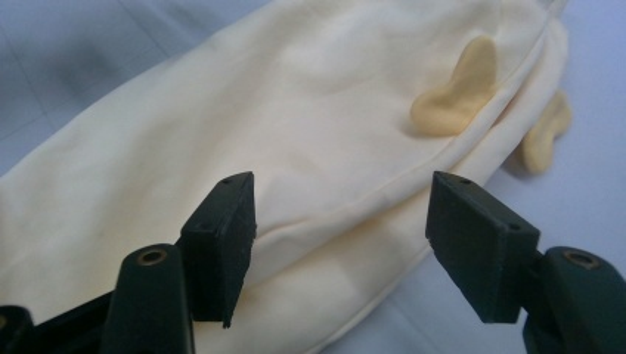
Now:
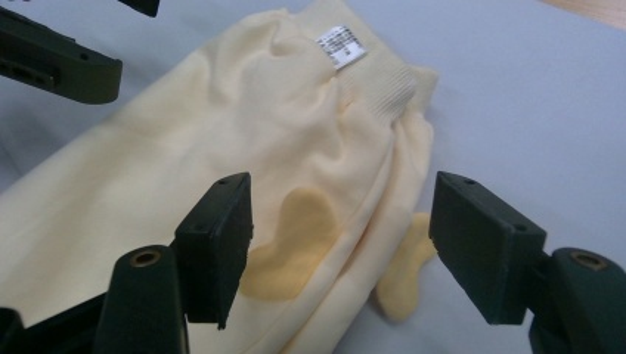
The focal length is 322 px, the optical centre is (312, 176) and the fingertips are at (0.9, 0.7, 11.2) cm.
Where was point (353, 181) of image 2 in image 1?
[513, 46]
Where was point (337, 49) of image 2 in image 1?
out of view
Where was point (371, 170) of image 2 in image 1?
[526, 43]
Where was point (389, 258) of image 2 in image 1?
[537, 117]
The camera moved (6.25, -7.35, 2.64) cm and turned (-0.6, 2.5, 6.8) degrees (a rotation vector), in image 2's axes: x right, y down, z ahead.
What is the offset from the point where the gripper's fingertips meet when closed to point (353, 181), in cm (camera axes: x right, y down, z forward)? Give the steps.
Same point in image 1: (513, 46)
Lens distortion: small
Corrected for the turn = (513, 46) rotated by (0.6, -2.5, -6.8) degrees = (478, 24)
Shift in y = 24 − 181 = -157 px
Pixels from centre = 24 − 176 = -152 px
Depth = (focal length × move down − pixels from centre × move ahead) / shift = (322 × (-7.35) − (-152) × 2.64) / (-157) = (-2366.7 − (-401.28)) / (-157) = -1965.42 / (-157) = 12.5 cm
Right of the camera = (x − centre x) × depth / focal length = (353 − 312) × 12.5 / 322 = 1.6 cm
Down from the camera = (y − centre y) × depth / focal length = (181 − 176) × 12.5 / 322 = 0.2 cm
Offset = (right, down, depth) − fingertips = (1.6, 0.2, 12.5) − (0.9, 0.7, 11.2) = (0.7, -0.5, 1.3) cm
Between the fingers? maybe
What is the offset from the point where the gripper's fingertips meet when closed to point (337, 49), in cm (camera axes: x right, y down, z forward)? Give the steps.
Same point in image 1: out of view, so can't triangulate
Estimated depth ≈ 14.8 cm
Right of the camera = (x − centre x) × depth / focal length = (337 − 312) × 14.8 / 322 = 1.1 cm
Down from the camera = (y − centre y) × depth / focal length = (49 − 176) × 14.8 / 322 = -5.8 cm
Offset = (right, down, depth) − fingertips = (1.1, -5.8, 14.8) − (0.9, 0.7, 11.2) = (0.2, -6.5, 3.6) cm
Between the fingers? no
